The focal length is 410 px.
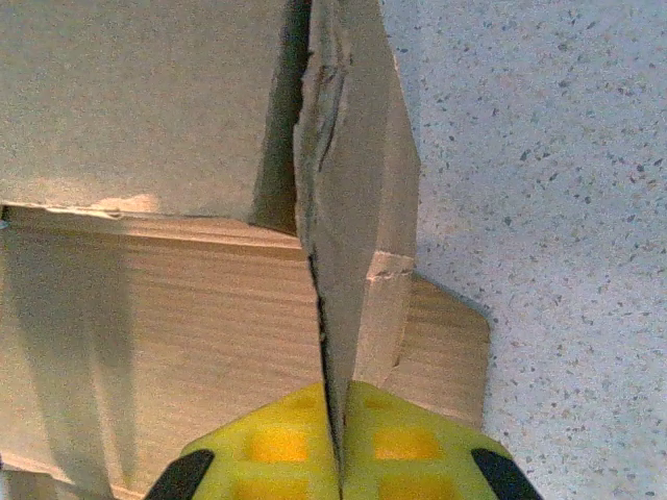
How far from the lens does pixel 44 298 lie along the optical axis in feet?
0.877

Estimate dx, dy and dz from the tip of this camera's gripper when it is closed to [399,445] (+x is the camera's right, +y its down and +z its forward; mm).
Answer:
(10, -1, -22)

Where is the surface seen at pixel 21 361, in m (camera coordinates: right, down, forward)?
(-0.212, 0.073, 0.272)

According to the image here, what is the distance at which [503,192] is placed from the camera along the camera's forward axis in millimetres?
193

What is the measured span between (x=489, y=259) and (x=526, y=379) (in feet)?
0.190

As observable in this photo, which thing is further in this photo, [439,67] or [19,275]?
[19,275]

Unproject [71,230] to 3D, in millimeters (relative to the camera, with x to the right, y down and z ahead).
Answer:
(-170, -15, 261)

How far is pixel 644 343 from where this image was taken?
17.6 centimetres

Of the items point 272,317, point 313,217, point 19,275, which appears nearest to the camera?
point 313,217

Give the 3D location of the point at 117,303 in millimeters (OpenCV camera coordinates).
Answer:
(-135, 31, 252)

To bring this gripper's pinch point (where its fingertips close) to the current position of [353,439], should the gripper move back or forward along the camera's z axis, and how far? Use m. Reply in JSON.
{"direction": "back", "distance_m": 0.027}

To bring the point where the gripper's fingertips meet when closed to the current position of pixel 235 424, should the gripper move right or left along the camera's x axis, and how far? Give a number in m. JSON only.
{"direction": "left", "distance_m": 0.019}

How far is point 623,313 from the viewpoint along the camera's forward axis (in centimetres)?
17.8

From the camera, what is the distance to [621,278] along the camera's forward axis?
0.586 ft

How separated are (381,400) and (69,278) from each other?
0.257m

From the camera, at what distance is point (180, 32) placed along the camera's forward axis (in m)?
0.060

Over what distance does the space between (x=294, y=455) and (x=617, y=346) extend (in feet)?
0.560

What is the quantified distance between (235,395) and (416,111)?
182 millimetres

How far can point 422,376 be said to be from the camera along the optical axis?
199mm

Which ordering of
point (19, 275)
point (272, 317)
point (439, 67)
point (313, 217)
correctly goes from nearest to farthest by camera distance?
point (313, 217) < point (439, 67) < point (272, 317) < point (19, 275)

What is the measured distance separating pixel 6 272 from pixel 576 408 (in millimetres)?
350

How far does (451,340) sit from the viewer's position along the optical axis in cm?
19.7

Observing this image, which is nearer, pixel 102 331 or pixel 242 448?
pixel 242 448

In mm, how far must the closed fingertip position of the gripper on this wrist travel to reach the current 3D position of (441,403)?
121

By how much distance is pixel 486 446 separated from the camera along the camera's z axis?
0.063 meters

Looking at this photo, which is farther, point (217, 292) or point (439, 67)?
point (217, 292)

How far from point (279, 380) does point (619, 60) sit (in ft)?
0.740
